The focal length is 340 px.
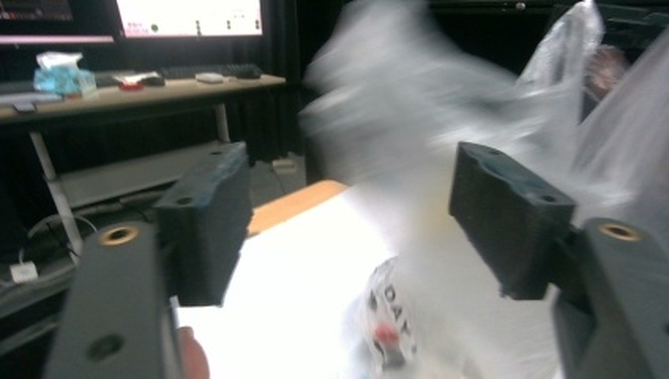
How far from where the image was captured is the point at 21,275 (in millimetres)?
1348

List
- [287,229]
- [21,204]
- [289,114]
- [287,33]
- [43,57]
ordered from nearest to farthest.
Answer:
1. [287,229]
2. [43,57]
3. [21,204]
4. [287,33]
5. [289,114]

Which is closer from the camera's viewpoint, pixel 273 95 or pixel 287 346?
pixel 287 346

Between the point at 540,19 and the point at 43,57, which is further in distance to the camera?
the point at 43,57

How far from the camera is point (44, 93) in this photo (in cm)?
105.3

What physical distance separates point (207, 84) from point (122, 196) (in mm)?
759

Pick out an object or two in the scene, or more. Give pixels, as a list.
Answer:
- bag (411,158)

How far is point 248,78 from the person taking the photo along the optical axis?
1.461 metres

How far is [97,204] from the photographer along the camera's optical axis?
5.079ft

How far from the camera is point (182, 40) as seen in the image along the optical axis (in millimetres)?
1516

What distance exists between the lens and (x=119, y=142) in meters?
1.596

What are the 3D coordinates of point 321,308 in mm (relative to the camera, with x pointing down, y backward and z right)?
(132, -376, -13)

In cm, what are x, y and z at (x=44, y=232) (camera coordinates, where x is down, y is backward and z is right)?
(18.2, -140.6, -119.7)

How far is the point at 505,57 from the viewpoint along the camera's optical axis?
1015 mm

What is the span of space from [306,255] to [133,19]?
4.530 feet

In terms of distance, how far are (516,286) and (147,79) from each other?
1.417 m

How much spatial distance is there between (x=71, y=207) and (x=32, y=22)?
0.709m

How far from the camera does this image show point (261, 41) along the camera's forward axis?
182.1 centimetres
